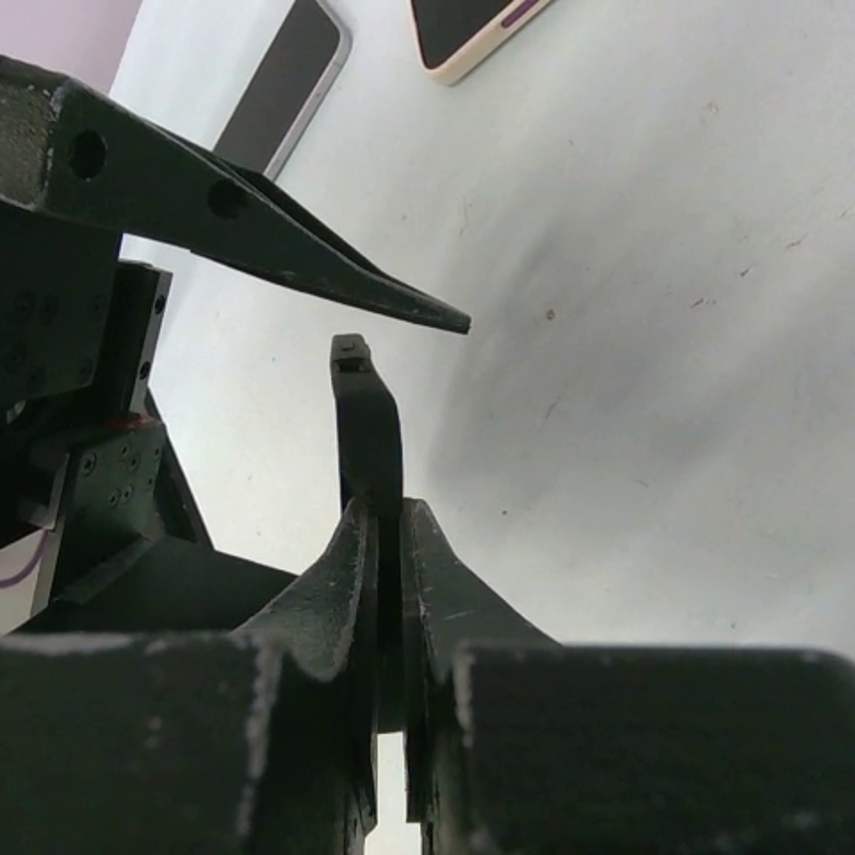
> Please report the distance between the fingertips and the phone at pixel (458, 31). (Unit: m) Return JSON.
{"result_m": 0.248}
